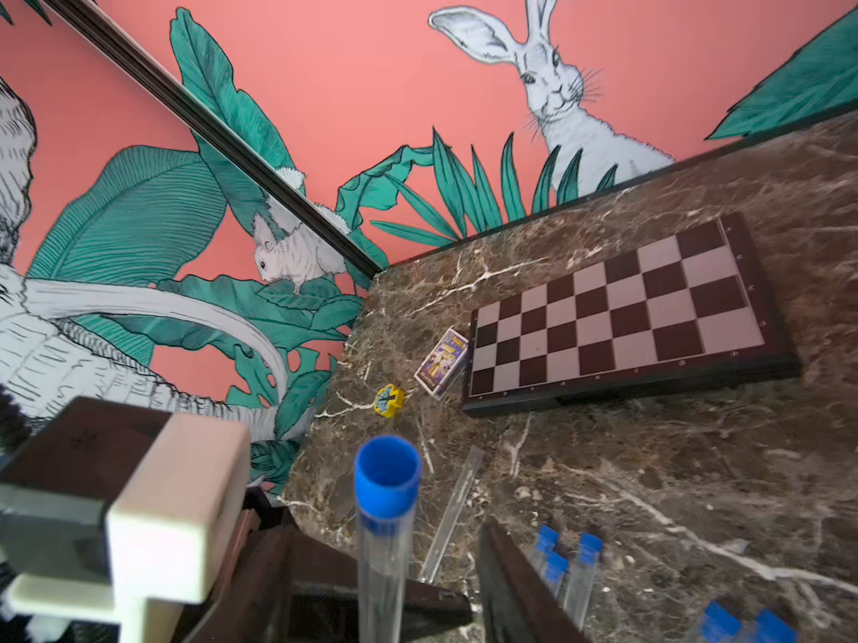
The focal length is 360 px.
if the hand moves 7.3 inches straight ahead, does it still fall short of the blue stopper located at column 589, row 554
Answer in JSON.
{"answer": false}
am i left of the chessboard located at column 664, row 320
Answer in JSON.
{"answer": true}
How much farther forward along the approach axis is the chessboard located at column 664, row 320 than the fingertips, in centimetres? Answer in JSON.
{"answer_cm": 22.9}
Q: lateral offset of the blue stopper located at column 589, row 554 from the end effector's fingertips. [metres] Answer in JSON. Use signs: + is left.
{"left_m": -0.166}
